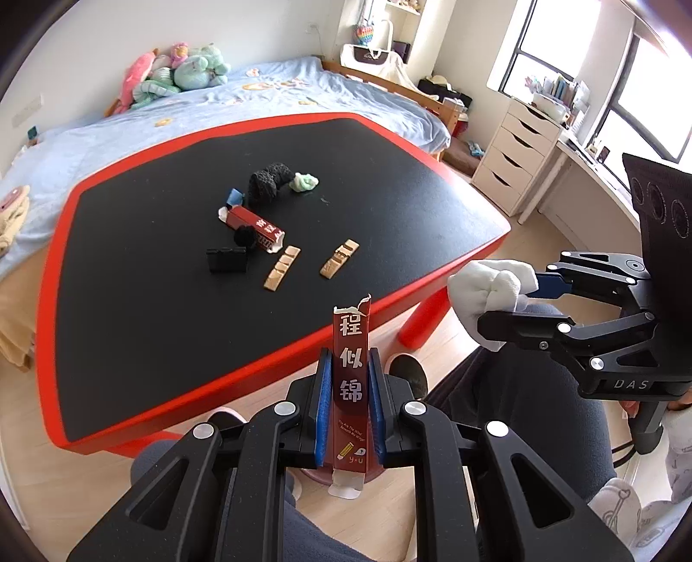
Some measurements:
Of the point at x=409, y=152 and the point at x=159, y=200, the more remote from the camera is the point at x=409, y=152.
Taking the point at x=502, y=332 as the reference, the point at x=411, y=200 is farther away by 0.252 m.
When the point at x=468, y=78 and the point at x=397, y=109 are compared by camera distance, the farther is the point at x=468, y=78.
